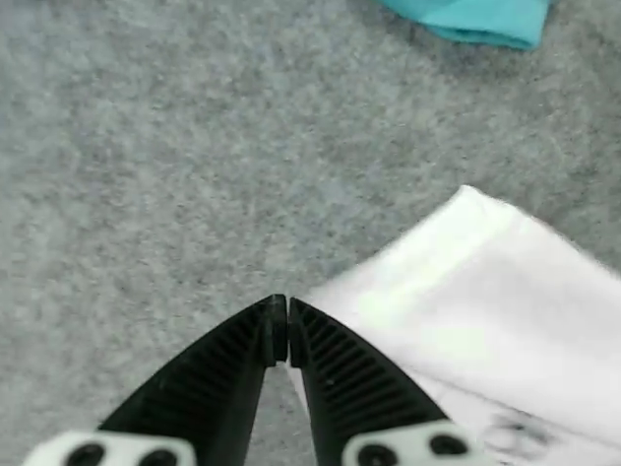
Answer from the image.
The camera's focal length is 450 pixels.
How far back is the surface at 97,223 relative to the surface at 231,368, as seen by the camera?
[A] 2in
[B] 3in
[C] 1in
A
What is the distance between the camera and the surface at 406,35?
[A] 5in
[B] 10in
A
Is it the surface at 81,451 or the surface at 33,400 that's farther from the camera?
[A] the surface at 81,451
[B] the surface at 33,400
B
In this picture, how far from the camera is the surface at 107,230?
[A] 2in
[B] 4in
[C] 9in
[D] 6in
D
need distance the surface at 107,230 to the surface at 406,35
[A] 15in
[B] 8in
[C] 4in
C
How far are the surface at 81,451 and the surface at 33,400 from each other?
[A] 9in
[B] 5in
B
